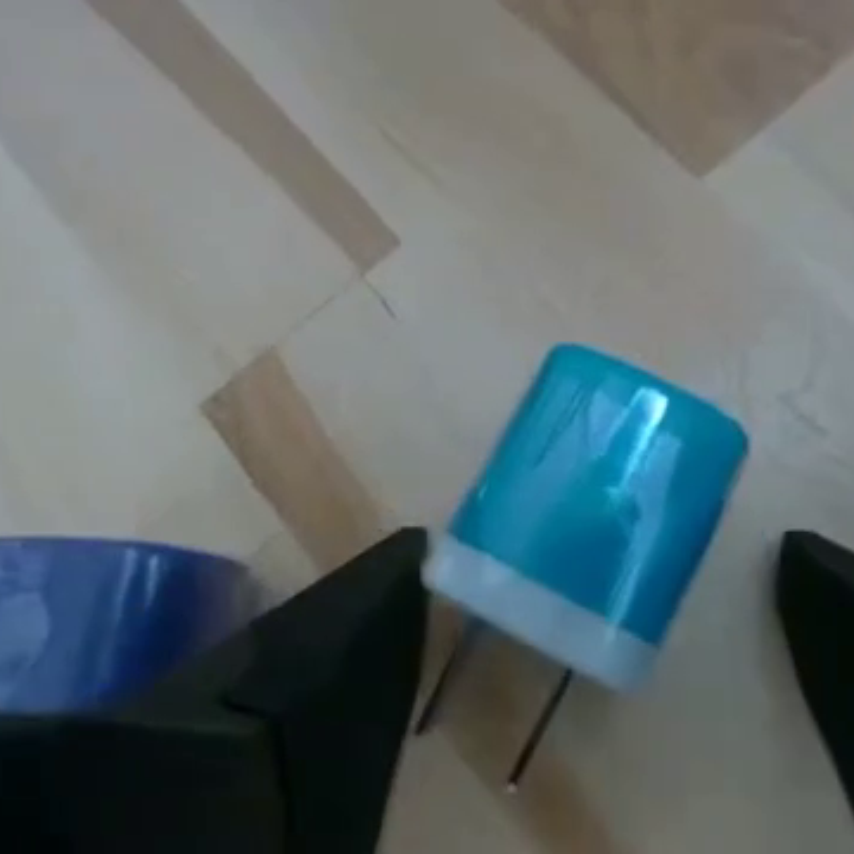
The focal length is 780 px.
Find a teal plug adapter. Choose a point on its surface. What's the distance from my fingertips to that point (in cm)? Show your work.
Where the fingertips would meet: at (610, 562), depth ≈ 10.9 cm
Teal plug adapter: at (601, 515), depth ≈ 7.8 cm
Ahead = object depth − fingertip depth = 7.8 − 10.9 = -3.1 cm
Right of the fingertips ≈ -0.4 cm
Down from the fingertips ≈ -1.0 cm
Straight-line distance = √(ahead² + right² + down²) = √((-3.1)² + (-0.4)² + (-1.0)²) = 3.3 cm
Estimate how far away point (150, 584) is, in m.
0.08
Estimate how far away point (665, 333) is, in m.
0.11
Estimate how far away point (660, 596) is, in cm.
7.8
